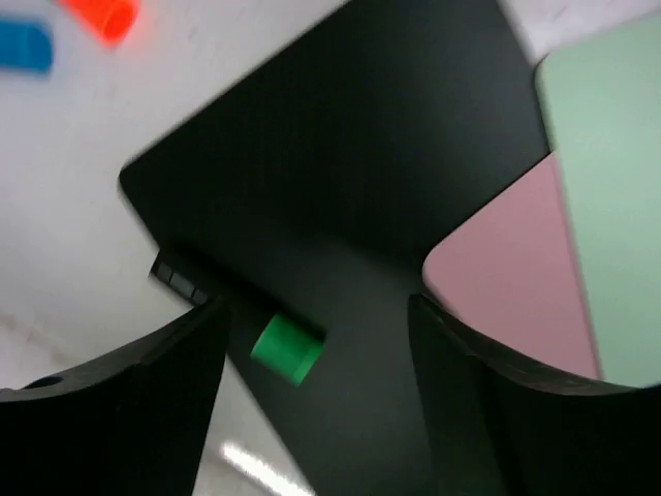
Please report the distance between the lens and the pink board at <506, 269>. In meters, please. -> ~0.205 m.
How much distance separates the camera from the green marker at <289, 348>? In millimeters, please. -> ~220 mm.
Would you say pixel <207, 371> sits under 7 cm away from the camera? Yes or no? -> No.
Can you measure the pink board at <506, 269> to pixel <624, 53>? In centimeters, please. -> ~10.7 cm.
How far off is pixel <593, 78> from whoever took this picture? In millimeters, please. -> ~180 mm.
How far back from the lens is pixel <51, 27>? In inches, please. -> ~8.5 in.
